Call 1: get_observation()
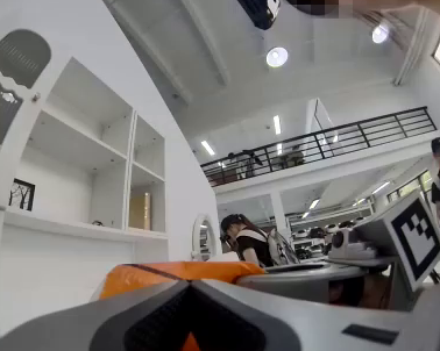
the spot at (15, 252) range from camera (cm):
29.4
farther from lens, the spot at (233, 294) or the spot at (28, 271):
spot at (28, 271)
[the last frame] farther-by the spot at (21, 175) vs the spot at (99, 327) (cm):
34.8
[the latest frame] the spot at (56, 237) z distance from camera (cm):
46.6
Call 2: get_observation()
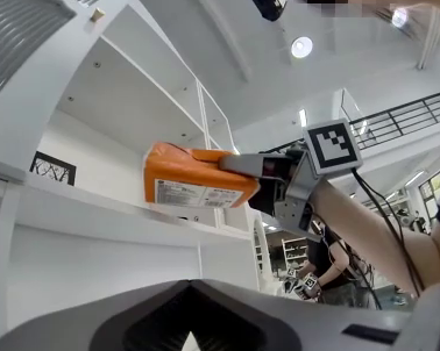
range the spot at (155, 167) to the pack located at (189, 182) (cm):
5.0
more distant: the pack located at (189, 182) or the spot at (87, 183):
spot at (87, 183)
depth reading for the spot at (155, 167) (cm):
21.1
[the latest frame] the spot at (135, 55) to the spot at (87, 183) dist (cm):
51.1
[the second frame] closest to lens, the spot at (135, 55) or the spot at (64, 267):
spot at (64, 267)
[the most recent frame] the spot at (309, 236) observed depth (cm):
22.6
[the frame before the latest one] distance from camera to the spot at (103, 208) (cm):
59.8
